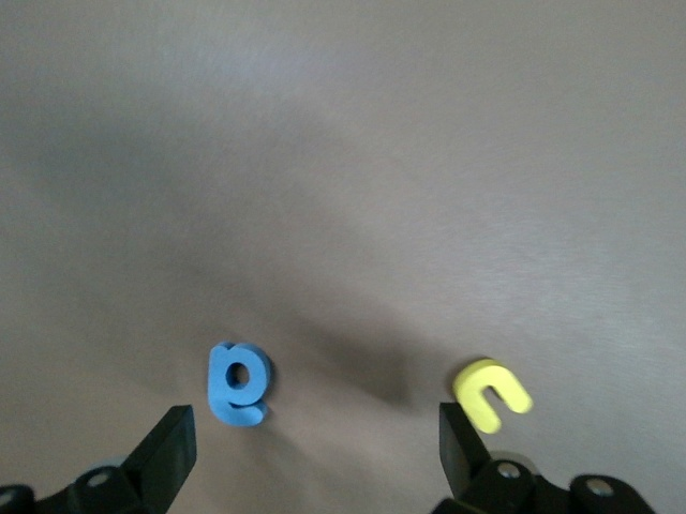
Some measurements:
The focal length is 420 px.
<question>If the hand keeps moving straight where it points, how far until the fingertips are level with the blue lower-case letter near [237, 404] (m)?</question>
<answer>Roughly 0.005 meters ahead of the tips.</answer>
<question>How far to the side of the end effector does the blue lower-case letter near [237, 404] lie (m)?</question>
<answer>Roughly 0.033 meters left for the blue lower-case letter near [237, 404].</answer>
